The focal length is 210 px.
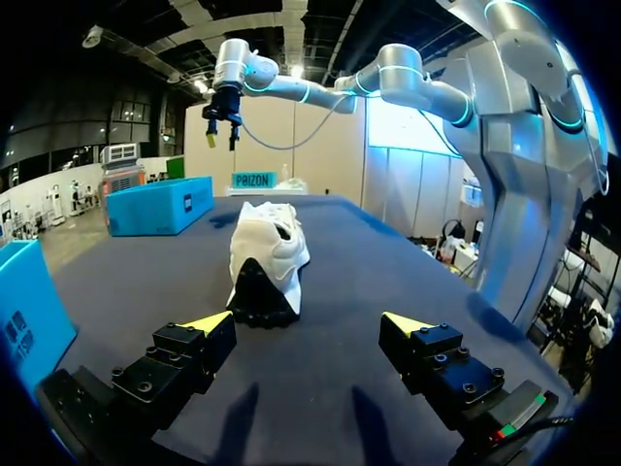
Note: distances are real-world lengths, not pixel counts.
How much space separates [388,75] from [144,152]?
6513 millimetres

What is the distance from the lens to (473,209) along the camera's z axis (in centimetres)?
217.6

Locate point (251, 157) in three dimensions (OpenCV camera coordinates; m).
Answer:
(-0.694, -0.974, 2.302)

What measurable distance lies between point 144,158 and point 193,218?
224.47 inches

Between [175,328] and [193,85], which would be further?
[193,85]

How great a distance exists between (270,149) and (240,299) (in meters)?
2.348

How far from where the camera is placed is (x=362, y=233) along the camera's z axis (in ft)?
1.816

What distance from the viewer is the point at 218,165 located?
237.1cm

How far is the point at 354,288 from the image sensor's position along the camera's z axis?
30.5 centimetres

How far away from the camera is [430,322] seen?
22.0 cm

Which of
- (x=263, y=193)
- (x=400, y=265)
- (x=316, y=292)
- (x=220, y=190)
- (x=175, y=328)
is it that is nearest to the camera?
(x=175, y=328)

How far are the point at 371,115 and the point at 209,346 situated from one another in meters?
2.248

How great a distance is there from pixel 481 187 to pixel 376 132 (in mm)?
1586

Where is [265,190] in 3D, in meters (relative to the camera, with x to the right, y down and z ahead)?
(-0.394, -0.426, 1.803)

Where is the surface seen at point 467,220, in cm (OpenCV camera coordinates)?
(225.5, -24.0, 228.1)

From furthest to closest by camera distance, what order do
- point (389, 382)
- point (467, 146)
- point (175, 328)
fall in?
point (467, 146) > point (389, 382) > point (175, 328)

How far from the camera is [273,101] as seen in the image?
2.017 metres

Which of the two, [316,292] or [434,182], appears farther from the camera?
[434,182]

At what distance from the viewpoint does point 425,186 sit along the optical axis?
226.9 cm

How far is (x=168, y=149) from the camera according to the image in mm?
4721

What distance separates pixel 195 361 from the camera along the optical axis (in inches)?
2.32

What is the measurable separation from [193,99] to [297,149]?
5.435 m
